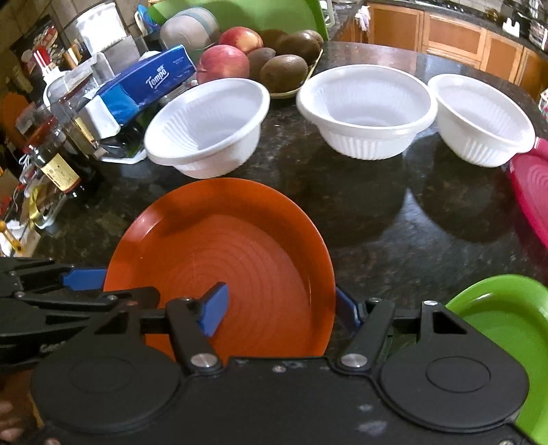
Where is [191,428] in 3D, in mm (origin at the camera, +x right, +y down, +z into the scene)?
(-17, 38, 34)

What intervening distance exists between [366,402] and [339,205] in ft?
0.626

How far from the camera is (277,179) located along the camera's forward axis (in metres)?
0.249

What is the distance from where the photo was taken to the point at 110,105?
9.36 inches

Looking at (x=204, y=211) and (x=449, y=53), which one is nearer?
(x=204, y=211)

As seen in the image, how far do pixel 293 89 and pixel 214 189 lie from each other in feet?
0.699

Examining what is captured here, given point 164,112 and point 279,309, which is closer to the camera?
point 279,309

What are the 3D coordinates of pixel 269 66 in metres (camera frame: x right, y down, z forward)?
(-0.015, -0.214, 0.297)

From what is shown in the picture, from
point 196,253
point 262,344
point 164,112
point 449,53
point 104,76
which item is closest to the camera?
point 262,344

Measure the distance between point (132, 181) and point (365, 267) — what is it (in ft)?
0.978

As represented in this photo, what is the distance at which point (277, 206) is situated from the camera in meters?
0.164

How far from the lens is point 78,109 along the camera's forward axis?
0.256 metres

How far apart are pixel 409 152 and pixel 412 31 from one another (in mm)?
2346

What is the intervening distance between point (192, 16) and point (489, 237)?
1.838 ft

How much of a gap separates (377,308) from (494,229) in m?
0.194

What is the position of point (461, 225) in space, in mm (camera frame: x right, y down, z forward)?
(162, -1, 189)

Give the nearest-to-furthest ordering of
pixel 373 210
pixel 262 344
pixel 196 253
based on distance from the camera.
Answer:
1. pixel 262 344
2. pixel 196 253
3. pixel 373 210

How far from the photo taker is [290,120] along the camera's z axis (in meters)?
0.297

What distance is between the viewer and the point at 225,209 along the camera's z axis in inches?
7.29

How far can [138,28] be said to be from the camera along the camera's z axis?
0.605 metres

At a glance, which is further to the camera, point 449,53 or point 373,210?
point 449,53

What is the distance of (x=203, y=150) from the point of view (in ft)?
0.636

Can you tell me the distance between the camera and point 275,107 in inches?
12.54
